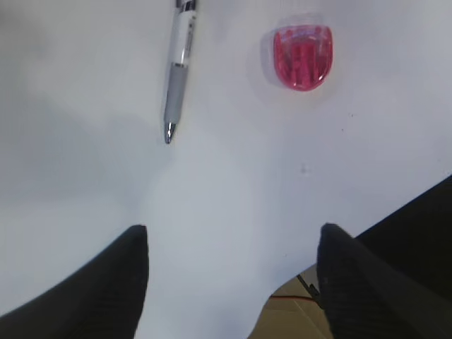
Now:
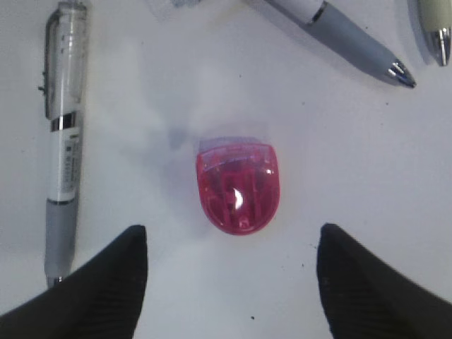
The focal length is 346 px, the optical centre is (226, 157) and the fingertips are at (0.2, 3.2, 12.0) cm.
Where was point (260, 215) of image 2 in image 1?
[318, 76]
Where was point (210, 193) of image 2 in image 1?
[282, 59]
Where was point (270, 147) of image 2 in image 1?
[327, 27]
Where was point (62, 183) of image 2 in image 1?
[185, 51]
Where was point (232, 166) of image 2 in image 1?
[299, 40]
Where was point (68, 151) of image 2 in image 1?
[190, 27]
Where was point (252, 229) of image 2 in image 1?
[311, 87]
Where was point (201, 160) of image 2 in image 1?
[277, 36]
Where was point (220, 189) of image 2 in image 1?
[290, 57]
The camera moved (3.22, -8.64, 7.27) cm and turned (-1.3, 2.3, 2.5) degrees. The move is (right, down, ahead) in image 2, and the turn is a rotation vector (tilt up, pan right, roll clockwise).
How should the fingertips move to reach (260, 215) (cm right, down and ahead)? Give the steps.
Match in image 1: (318, 76)
Lens distortion: small
Without the rotation = (318, 76) rotated by (1.3, -2.3, -2.5) degrees = (300, 65)
Disparity in y = 65 - 215 = -150 px
Pixels from centre = 65 - 157 = -92 px
Depth = (focal length * move down - pixels from centre * move ahead) / disparity = (346 * (-8.64) - (-92) * 7.27) / (-150) = (-2989.44 - (-668.84)) / (-150) = -2320.6 / (-150) = 15.5 cm
Right of the camera = (x - centre x) * depth / focal length = (260 - 226) * 15.5 / 346 = 1.5 cm
Down from the camera = (y - centre y) * depth / focal length = (215 - 157) * 15.5 / 346 = 2.6 cm
From the fingertips = (right, down, depth) - fingertips = (1.5, 2.6, 15.5) - (0.2, 3.2, 12.0) = (1.3, -0.6, 3.5) cm
Between the fingers? no
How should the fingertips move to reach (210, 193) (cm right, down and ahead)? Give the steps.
Match in image 1: (282, 59)
Lens distortion: small
Without the rotation = (282, 59) rotated by (1.3, -2.3, -2.5) degrees = (264, 49)
Disparity in y = 49 - 193 = -144 px
Pixels from centre = 49 - 157 = -108 px
Depth = (focal length * move down - pixels from centre * move ahead) / disparity = (346 * (-8.64) - (-108) * 7.27) / (-144) = (-2989.44 - (-785.16)) / (-144) = -2204.28 / (-144) = 15.3 cm
Right of the camera = (x - centre x) * depth / focal length = (210 - 226) * 15.3 / 346 = -0.7 cm
Down from the camera = (y - centre y) * depth / focal length = (193 - 157) * 15.3 / 346 = 1.6 cm
From the fingertips = (right, down, depth) - fingertips = (-0.7, 1.6, 15.3) - (0.2, 3.2, 12.0) = (-0.9, -1.6, 3.3) cm
Between the fingers? no
